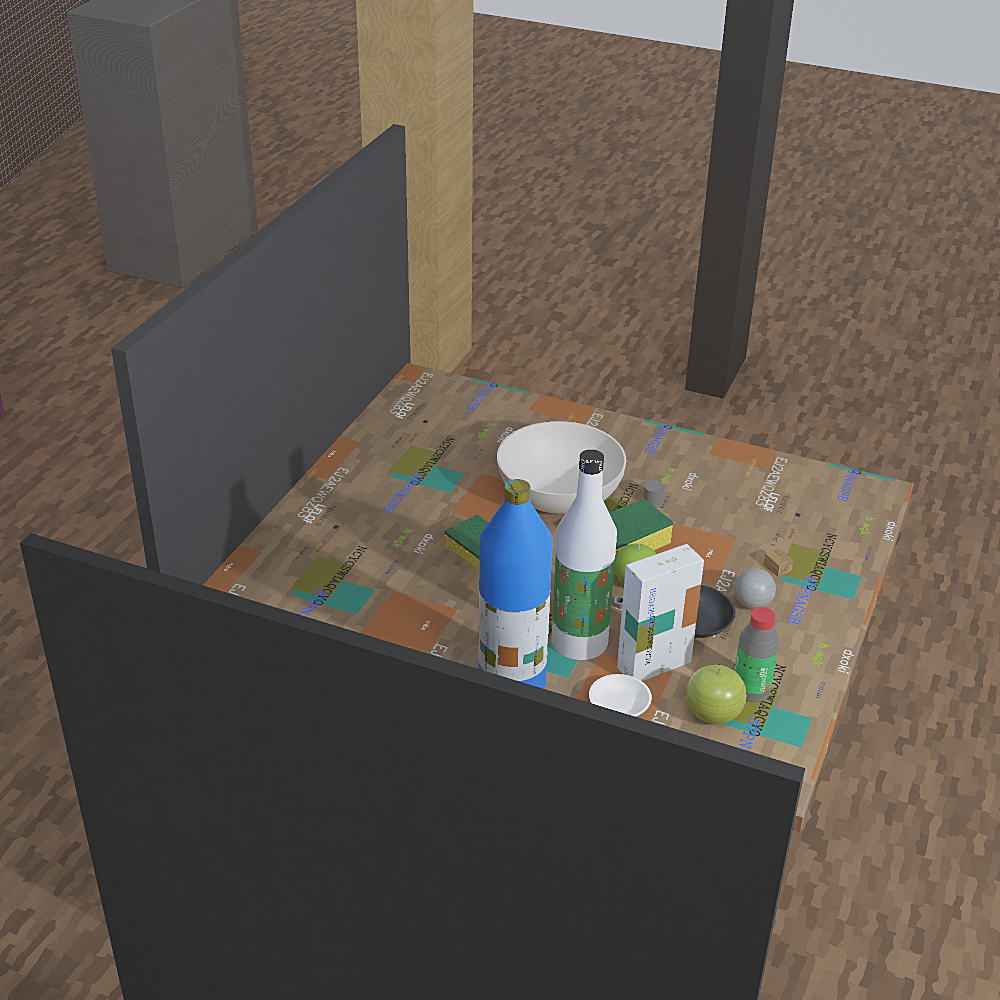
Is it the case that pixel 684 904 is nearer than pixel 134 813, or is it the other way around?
pixel 684 904

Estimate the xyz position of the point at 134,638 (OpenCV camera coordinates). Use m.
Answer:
(-0.418, 0.158, 1.673)

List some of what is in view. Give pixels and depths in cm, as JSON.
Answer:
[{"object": "block", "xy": [778, 562], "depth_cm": 207.1}, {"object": "box", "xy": [659, 612], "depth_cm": 184.1}]

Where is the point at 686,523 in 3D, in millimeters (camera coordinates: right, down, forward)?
(277, 35, 2176)

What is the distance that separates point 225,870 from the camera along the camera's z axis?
1867 mm

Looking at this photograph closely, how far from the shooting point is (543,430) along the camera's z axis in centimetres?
226.4

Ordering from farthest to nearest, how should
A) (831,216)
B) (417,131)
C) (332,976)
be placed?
(831,216) → (417,131) → (332,976)

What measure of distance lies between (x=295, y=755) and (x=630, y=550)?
0.59 meters

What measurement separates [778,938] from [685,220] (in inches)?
113.16

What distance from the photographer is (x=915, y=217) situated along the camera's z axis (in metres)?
4.93

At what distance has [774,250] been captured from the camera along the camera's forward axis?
4.72 meters

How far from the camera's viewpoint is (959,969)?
8.303 feet

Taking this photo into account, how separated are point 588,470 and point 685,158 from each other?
12.335 ft

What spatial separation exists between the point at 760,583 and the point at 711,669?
0.21m

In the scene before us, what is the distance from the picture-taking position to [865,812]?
281.4cm

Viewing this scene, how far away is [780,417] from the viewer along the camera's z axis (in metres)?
3.93

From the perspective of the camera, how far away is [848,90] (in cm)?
586.4

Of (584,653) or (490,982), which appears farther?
(584,653)
